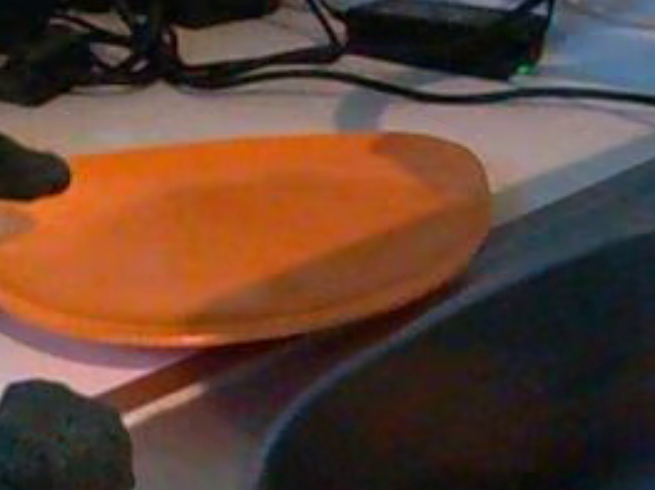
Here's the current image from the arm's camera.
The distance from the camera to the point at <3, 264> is 42 cm.
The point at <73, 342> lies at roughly 39 cm from the camera.
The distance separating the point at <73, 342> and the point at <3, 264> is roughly 6 cm.
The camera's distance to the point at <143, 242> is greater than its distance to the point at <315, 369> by 8 cm.
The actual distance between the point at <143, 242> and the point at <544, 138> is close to 24 cm.
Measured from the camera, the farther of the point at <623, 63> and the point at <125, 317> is the point at <623, 63>.
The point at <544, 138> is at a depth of 57 cm.
